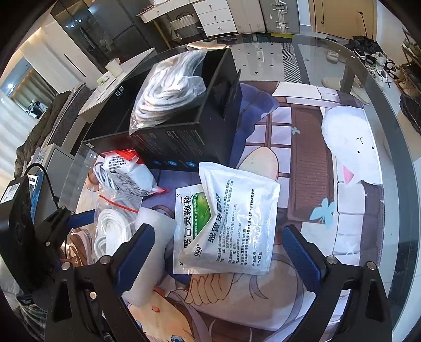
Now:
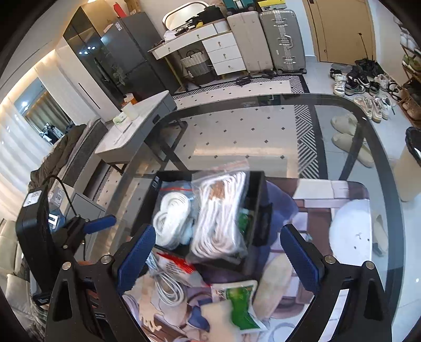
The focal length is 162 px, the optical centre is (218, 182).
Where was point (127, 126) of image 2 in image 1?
[111, 83]
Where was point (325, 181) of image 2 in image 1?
[309, 85]
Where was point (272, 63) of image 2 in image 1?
[264, 27]
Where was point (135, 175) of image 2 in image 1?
hidden
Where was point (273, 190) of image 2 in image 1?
[247, 88]
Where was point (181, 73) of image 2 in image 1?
[170, 36]
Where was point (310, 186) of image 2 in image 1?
[291, 87]
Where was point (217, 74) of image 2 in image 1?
[207, 35]
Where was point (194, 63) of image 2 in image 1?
[183, 25]
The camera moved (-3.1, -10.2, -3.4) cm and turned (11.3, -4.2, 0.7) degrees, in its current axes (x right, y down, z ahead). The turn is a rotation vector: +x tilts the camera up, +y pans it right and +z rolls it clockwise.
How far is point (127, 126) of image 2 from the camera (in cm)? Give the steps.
In image 1: (111, 83)
Lens distortion: too large to triangulate
Depth ≈ 95.5 cm
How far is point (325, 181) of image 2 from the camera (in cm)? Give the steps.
In image 1: (309, 85)
Lens distortion: too large to triangulate
Depth ≈ 22.1 cm
